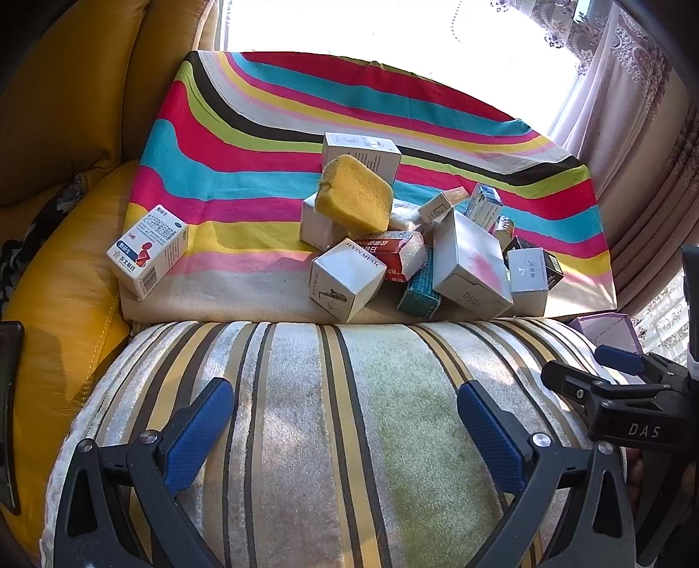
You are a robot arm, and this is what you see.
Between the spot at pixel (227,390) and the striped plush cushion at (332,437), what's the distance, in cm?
4.7
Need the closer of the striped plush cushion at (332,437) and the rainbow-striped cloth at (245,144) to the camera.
striped plush cushion
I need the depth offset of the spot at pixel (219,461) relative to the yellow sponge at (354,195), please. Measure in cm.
-11.4
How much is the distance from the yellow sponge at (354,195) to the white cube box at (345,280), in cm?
6.8
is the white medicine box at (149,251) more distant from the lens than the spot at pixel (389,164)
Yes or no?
No
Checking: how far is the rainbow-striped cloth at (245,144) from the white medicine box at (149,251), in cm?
26.4
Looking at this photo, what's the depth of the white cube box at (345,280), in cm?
18.4
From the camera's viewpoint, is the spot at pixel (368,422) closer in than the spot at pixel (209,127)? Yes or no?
Yes
